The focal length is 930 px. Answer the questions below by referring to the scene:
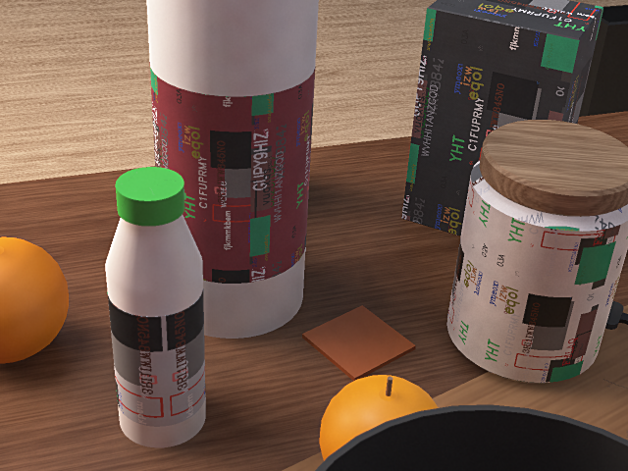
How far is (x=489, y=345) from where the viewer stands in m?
0.514

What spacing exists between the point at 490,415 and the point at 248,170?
18.8 cm

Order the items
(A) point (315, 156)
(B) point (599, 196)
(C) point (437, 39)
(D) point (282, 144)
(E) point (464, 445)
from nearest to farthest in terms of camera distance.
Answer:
1. (E) point (464, 445)
2. (B) point (599, 196)
3. (D) point (282, 144)
4. (C) point (437, 39)
5. (A) point (315, 156)

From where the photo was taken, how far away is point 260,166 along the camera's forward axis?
48.5 centimetres

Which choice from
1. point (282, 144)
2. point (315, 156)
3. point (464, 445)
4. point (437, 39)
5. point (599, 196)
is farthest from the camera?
point (315, 156)

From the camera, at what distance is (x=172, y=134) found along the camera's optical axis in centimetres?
48.3

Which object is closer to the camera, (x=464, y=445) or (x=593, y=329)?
(x=464, y=445)

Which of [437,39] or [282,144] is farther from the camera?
[437,39]

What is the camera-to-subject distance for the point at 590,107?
1.848 meters

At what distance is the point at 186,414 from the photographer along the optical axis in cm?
46.5

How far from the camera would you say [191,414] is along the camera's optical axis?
1.535 ft

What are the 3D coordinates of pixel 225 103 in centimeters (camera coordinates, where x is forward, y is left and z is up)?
(46.1, 4.4, 6.6)

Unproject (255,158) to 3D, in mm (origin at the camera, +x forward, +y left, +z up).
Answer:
(481, 30, 40)

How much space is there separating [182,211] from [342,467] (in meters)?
0.137

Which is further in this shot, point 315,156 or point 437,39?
point 315,156

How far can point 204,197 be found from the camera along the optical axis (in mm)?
493

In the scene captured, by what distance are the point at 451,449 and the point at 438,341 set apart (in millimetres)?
176

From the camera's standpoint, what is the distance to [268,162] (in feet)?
1.594

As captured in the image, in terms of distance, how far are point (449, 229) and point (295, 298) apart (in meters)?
0.146

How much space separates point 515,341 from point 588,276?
55 mm

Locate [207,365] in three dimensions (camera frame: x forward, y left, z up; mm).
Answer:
(524, 60, -73)

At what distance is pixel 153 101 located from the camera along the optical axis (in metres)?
0.492

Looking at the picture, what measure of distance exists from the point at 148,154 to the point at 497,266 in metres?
1.598
